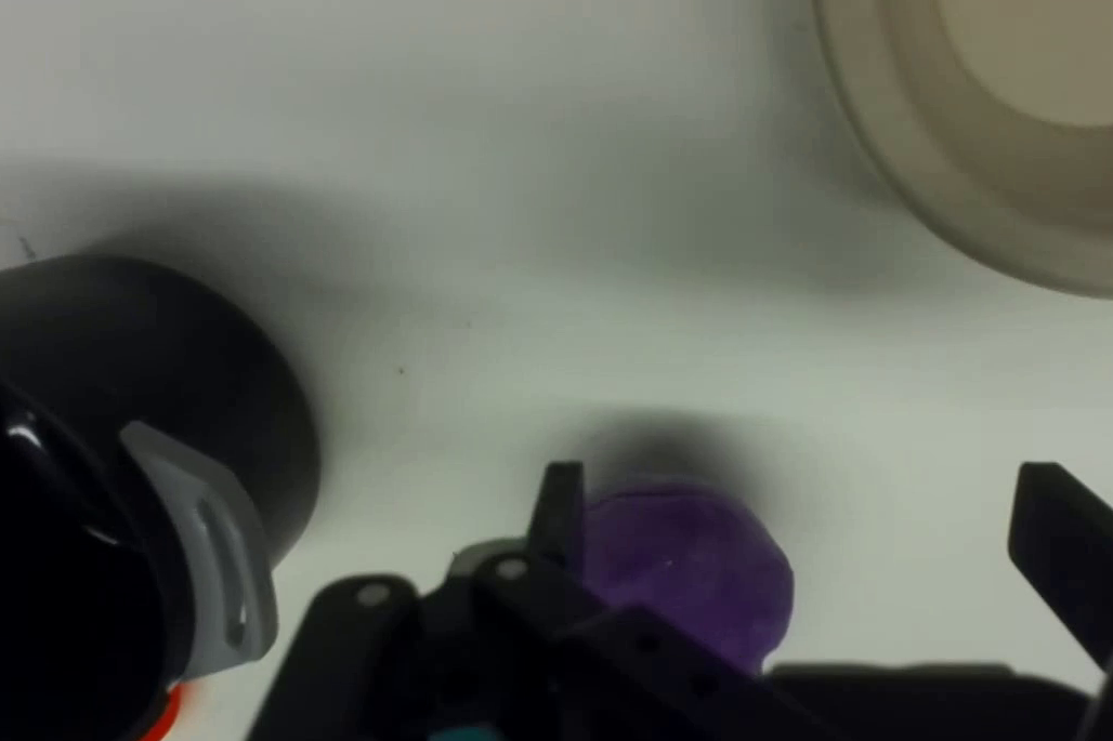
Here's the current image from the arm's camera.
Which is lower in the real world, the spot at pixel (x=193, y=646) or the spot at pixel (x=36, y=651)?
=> spot at pixel (x=36, y=651)
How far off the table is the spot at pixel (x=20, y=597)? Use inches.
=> 1.7
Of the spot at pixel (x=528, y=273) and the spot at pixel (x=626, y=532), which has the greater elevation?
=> spot at pixel (x=626, y=532)
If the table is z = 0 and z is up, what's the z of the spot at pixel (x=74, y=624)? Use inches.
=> 1.8
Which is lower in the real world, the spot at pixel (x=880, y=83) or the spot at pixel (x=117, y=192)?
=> spot at pixel (x=117, y=192)
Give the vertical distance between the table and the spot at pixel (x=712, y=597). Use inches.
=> 2.2
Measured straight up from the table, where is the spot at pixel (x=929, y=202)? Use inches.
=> 1.4
